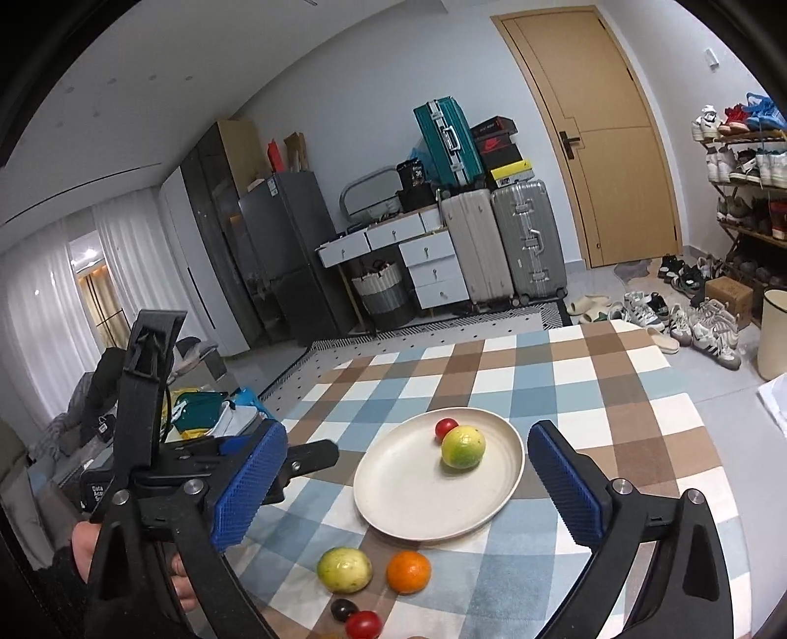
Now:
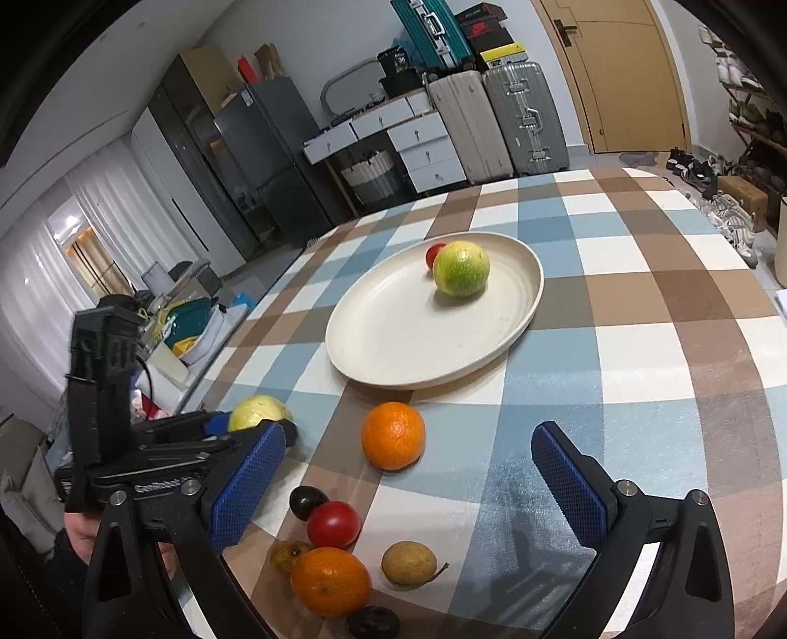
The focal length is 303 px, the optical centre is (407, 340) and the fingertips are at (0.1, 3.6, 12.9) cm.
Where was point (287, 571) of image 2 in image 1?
out of view
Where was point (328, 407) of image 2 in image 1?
[354, 542]
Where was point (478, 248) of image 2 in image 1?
[478, 434]
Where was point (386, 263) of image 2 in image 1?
[401, 426]
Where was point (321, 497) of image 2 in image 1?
[354, 607]
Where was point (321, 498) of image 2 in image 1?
[355, 608]
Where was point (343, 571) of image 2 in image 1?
out of view
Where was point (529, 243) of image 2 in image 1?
[519, 420]
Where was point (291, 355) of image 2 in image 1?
[318, 490]
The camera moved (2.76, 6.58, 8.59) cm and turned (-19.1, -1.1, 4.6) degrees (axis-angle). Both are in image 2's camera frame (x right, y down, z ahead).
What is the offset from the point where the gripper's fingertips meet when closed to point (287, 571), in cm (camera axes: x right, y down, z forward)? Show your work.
In image 1: out of view, so can't triangulate
Depth: about 12.6 cm
Right of the camera: about -6.9 cm
Down from the camera: about 13.3 cm
Offset = (right, down, depth) - fingertips = (-6.9, 13.3, 12.6) - (0.1, 3.6, 12.9) = (-7.0, 9.7, -0.3) cm
Is that point where the fingertips would close? no
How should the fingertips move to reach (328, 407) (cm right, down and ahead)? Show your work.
In image 1: (354, 542)
Lens distortion: too large to triangulate
Depth: about 24.2 cm
Right of the camera: about -6.6 cm
Down from the camera: about 5.5 cm
Offset = (right, down, depth) - fingertips = (-6.6, 5.5, 24.2) - (0.1, 3.6, 12.9) = (-6.7, 1.9, 11.3) cm
Is that point where the fingertips would close? no
